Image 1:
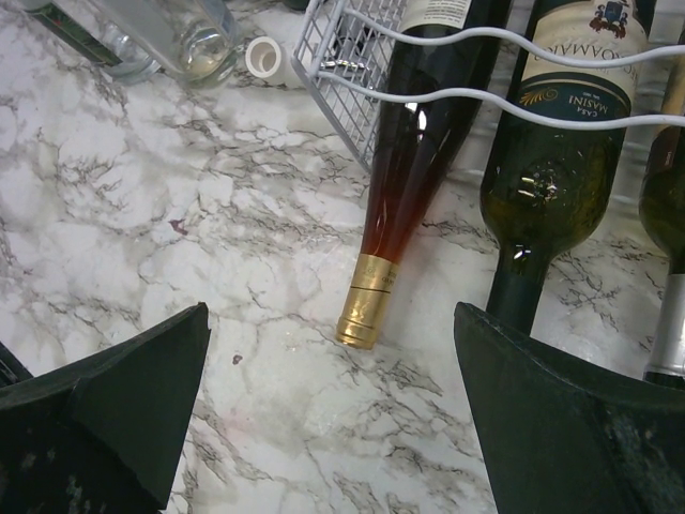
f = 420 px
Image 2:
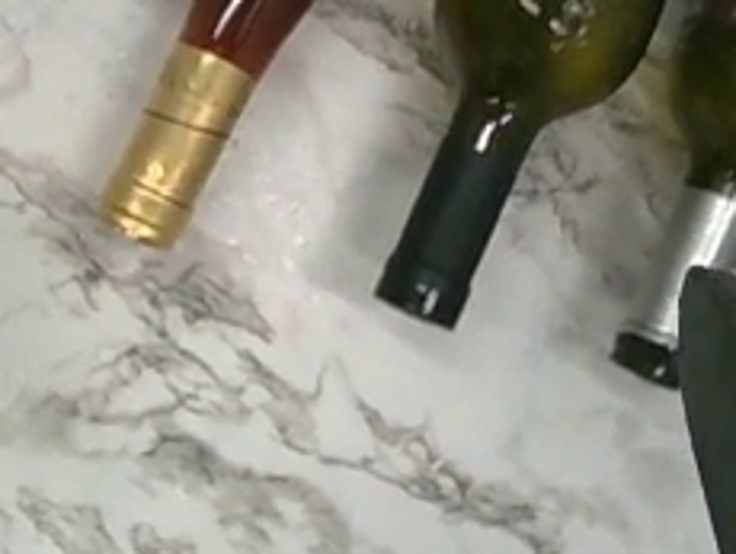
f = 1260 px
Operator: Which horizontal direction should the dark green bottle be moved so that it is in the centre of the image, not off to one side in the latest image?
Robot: left
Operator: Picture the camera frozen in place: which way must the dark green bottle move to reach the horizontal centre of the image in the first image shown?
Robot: left
